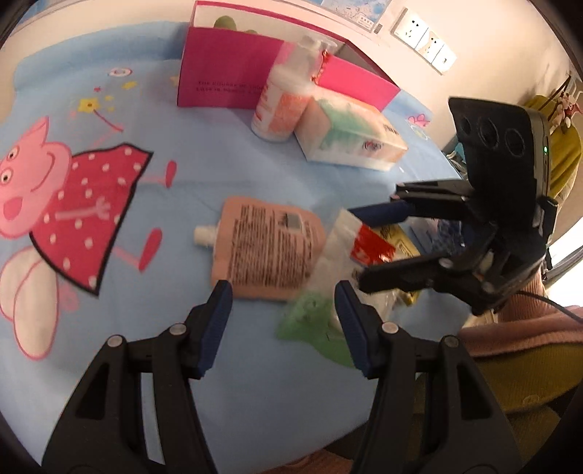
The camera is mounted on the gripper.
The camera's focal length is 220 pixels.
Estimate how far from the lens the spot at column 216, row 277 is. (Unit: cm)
Looks like 12.6 cm.
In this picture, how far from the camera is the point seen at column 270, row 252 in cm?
Roughly 13.7 cm.
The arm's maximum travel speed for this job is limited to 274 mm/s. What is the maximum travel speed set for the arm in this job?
The maximum travel speed is set to 274 mm/s.
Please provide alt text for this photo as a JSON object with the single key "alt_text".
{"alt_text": "A black robotic gripper above a patterned blue cloth with several small packages and a pink box."}
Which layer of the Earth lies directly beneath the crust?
The mantle.
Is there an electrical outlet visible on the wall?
Yes, there is.
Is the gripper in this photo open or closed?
The gripper is open.
